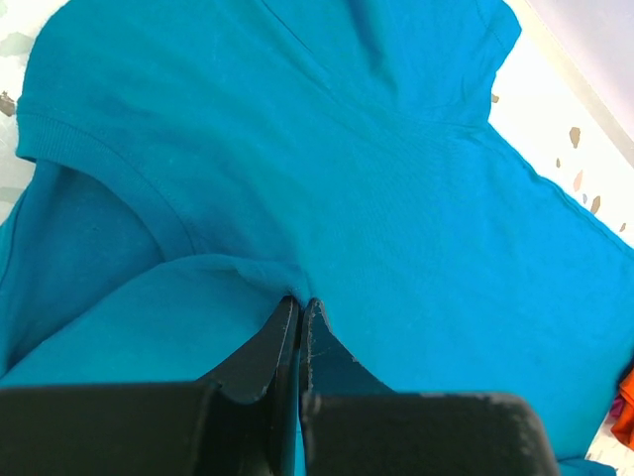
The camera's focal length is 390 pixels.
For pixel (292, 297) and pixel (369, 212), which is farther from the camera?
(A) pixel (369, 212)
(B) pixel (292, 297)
(A)
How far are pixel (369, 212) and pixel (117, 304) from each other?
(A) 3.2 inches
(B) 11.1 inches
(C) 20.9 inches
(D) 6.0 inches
(D)
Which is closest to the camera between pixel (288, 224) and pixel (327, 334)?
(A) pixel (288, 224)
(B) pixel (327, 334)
(B)
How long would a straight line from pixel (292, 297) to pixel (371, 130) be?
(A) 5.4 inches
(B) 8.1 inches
(A)
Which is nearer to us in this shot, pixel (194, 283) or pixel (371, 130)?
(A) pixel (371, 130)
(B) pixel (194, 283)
(B)
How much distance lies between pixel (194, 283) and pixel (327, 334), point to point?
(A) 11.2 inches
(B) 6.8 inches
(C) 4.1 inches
(C)
